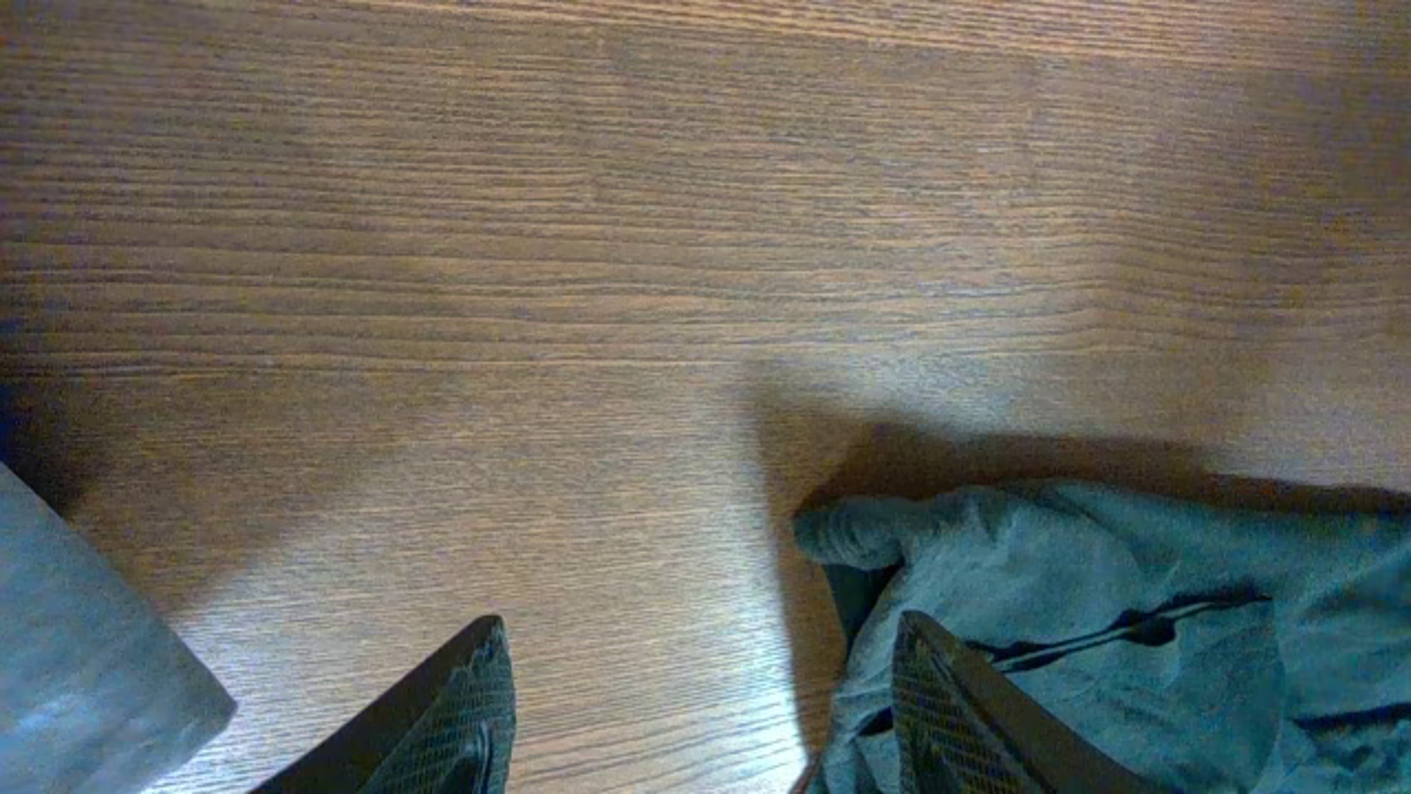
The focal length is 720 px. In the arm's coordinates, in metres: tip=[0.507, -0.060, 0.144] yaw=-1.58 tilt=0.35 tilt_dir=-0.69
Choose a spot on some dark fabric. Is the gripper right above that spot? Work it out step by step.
Dark fabric: pixel (1242, 695)
Spot straight below the gripper: (602, 416)
Error right in the picture: about 0.281 m
Error up in the picture: about -0.134 m
Picture right, in the arm's axes = (cos(yaw), sin(yaw)) = (cos(-1.58), sin(-1.58)) = (-0.009, -1.000)
Picture up, in the arm's axes = (-sin(yaw), cos(yaw)) = (1.000, -0.009)
Move = error right * picture right + error up * picture up = 0.281 * (-0.009, -1.000) + (-0.134) * (1.000, -0.009) = (-0.137, -0.280) m
Target = tip + move = (0.507, -0.060) + (-0.137, -0.280) = (0.370, -0.340) m
Distance to move = sqrt((-0.137)^2 + (-0.280)^2) = 0.312 m
Lined up (within 0.02 m)? 0.312 >= 0.02, so no
